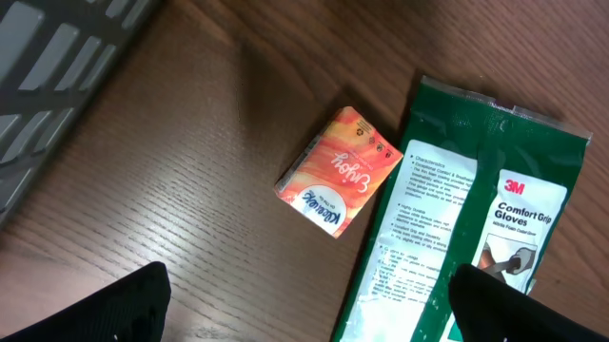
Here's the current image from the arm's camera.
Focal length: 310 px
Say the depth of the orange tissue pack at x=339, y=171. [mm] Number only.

202

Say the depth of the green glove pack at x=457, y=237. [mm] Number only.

221

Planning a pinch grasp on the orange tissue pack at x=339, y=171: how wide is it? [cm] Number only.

7.4

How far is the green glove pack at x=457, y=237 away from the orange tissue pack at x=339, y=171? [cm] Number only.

10.1

